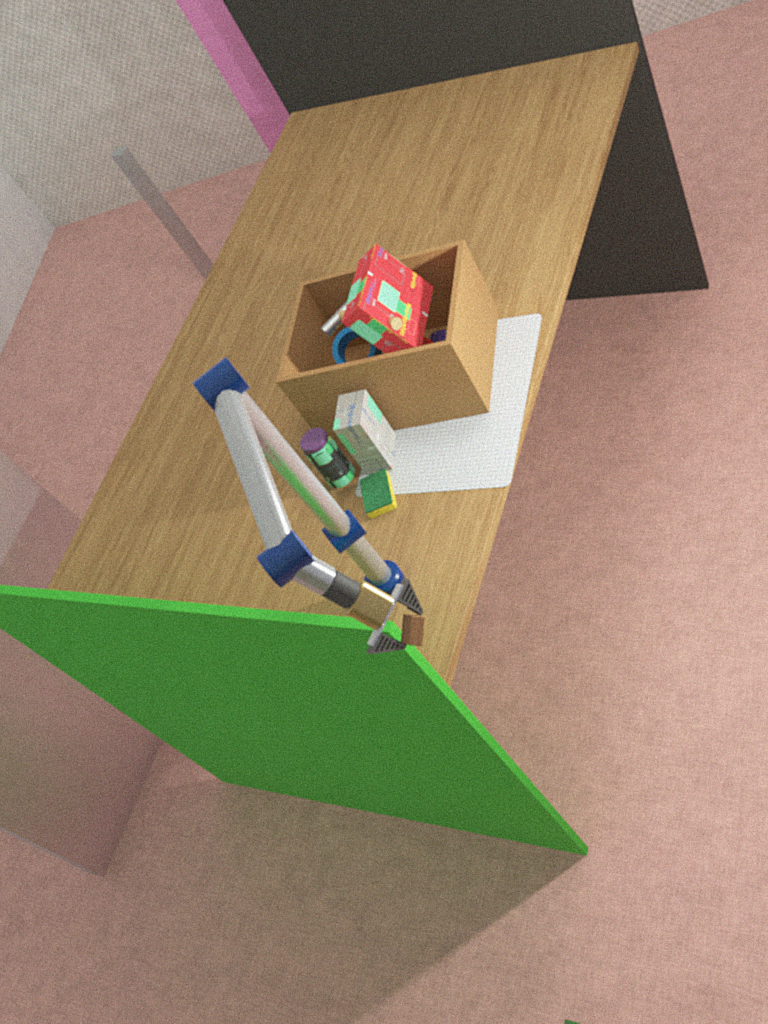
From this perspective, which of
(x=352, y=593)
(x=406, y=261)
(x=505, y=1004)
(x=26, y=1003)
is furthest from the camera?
(x=26, y=1003)

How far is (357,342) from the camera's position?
2.52 meters

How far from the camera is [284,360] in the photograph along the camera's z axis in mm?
2259

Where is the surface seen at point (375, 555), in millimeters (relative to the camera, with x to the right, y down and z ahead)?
(-16, 83, 1998)

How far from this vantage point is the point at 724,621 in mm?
2742

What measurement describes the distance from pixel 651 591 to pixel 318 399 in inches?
45.88

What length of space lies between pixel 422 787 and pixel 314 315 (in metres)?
1.13

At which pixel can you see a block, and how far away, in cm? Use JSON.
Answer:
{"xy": [412, 629], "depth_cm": 156.4}

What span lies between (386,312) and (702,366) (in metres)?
1.49

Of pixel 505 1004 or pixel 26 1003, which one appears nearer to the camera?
pixel 505 1004

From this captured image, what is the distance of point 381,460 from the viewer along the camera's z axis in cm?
222.7

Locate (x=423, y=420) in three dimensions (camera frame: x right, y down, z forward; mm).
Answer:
(85, -197, 2274)

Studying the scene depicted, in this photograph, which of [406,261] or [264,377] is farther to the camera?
[264,377]

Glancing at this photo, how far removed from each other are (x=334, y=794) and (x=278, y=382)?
1192 millimetres

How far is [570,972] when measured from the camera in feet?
7.94

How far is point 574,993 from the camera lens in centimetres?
239.1

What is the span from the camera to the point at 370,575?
2.02 m

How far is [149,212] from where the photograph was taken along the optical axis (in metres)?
5.26
